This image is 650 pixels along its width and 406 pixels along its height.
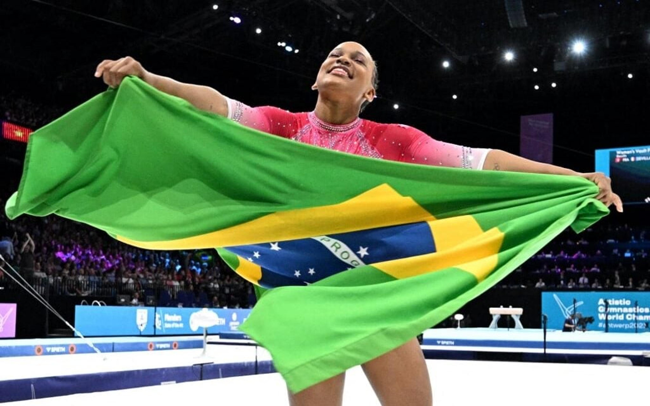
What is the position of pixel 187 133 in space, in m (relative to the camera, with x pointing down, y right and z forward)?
(-0.21, -0.42, 2.05)

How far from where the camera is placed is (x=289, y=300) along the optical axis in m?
1.57

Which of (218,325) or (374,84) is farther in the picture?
(218,325)

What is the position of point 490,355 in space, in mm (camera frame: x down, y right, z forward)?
(1581, 1720, 6883)

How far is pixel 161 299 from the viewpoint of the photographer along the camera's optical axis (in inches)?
457

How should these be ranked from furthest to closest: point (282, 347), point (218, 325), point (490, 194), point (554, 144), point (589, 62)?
point (554, 144) > point (589, 62) > point (218, 325) > point (490, 194) > point (282, 347)

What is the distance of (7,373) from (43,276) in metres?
5.60

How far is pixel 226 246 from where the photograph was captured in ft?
6.77

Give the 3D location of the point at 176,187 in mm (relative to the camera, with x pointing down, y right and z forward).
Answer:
(-48, -463, 2061)

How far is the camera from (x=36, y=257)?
40.0ft

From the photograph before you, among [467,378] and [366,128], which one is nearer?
[366,128]

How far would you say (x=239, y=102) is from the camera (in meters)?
2.16

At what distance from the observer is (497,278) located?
1.68m

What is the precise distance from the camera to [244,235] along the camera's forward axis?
1.96m

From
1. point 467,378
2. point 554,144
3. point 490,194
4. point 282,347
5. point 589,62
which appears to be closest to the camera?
point 282,347

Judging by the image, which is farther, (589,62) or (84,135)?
(589,62)

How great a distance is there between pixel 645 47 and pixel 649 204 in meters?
4.25

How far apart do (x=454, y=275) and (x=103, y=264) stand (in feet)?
42.7

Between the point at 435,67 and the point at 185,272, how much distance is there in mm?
7082

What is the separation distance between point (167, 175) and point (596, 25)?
1070 centimetres

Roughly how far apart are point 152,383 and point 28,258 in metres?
5.33

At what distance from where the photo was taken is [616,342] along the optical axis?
23.4ft

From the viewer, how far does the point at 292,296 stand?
1.58m
